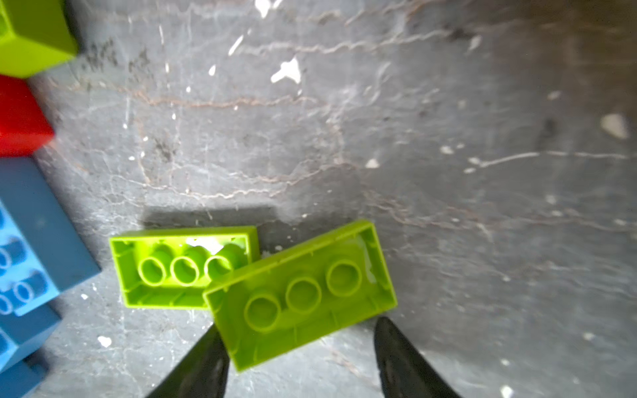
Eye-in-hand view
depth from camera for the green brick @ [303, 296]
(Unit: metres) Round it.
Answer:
0.08 meters
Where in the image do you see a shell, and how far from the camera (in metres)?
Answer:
Not found
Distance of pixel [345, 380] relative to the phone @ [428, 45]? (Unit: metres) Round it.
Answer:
Phone not visible
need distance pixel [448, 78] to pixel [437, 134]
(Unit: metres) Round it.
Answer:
0.02 meters
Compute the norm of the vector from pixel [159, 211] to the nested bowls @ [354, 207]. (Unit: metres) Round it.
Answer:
Not found
